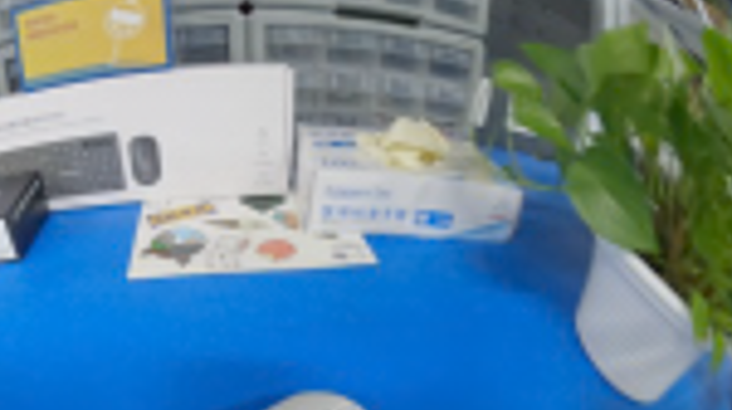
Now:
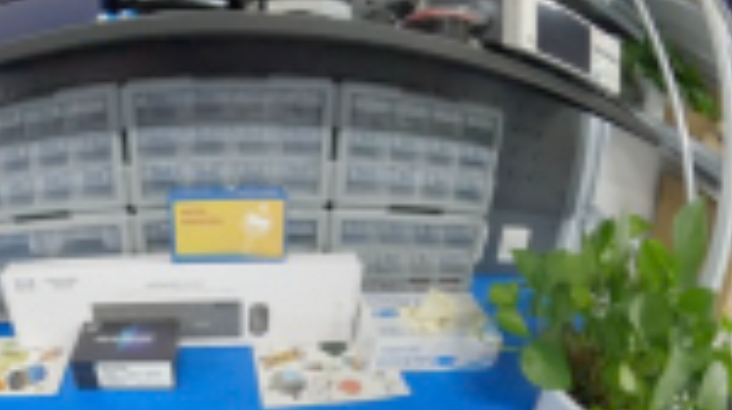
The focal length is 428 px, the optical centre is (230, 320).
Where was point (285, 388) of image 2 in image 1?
[172, 250]
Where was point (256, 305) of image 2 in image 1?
[138, 138]
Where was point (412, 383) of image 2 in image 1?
[382, 249]
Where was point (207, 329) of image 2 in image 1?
[78, 181]
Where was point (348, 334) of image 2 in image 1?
[285, 182]
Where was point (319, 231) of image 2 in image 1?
[233, 41]
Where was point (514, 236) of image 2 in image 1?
hidden
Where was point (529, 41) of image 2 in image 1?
out of view
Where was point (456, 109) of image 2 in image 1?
out of view
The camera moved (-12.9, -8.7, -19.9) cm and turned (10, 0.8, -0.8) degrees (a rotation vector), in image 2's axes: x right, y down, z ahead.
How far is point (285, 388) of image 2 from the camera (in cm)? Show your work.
Same point in image 1: (172, 250)
Lens distortion: small
With the camera's turn undone = (172, 250) rotated by (-10, -0.8, 0.8) degrees = (167, 324)
Disparity in x = 167 - 285 = -118 px
Pixels from centre = 167 - 230 = -63 px
Depth = (focal length * move right - pixels from centre * move ahead) / disparity = (428 * (-12.9) - (-63) * (-19.9)) / (-118) = (-5521.2 - 1253.7) / (-118) = -6774.9 / (-118) = 57.4 cm
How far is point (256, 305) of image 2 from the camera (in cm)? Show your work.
Same point in image 1: (138, 138)
Lens distortion: too large to triangulate
Depth ≈ 60.7 cm
